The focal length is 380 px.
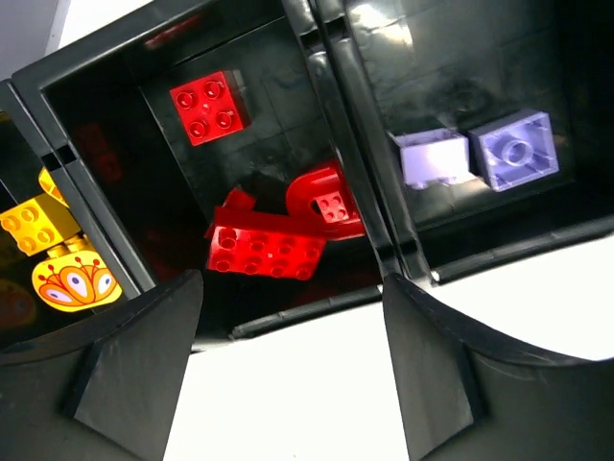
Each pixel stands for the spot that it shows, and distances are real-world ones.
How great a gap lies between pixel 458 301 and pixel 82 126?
0.792ft

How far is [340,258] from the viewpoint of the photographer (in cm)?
24.4

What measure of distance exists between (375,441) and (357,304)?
172 millimetres

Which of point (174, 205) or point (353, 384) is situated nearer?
point (174, 205)

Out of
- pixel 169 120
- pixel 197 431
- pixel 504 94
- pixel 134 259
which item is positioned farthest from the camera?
pixel 197 431

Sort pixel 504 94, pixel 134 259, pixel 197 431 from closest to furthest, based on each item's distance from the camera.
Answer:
1. pixel 134 259
2. pixel 504 94
3. pixel 197 431

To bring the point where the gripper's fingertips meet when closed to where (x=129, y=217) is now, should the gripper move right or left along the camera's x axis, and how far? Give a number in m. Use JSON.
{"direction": "left", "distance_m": 0.075}

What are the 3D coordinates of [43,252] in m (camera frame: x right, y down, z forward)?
(-0.174, 0.010, 0.249)

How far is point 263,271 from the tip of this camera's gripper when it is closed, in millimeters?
69

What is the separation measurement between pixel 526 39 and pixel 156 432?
23.7cm

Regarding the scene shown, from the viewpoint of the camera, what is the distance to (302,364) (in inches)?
11.41

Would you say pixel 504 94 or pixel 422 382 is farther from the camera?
pixel 504 94

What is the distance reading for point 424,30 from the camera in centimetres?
19.3

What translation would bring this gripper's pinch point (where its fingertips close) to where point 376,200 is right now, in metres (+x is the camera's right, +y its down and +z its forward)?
(0.036, -0.032, 0.004)

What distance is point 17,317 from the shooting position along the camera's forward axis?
0.230 meters

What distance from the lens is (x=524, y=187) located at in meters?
0.220

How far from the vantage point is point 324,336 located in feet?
0.911

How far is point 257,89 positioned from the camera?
0.691 ft

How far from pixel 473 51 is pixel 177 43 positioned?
148 mm

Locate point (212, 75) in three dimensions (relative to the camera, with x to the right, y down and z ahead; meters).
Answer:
(-0.046, -0.081, 0.189)

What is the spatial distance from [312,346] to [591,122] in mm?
220

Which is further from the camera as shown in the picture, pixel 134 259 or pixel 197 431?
pixel 197 431

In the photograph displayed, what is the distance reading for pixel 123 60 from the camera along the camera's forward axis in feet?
0.502

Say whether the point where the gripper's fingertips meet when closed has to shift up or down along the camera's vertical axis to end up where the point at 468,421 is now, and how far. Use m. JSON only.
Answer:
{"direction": "down", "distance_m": 0.018}

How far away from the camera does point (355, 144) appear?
0.473 ft

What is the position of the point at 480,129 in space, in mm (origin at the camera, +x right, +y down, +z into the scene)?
(95, -58, 200)

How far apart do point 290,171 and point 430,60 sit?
0.098 metres
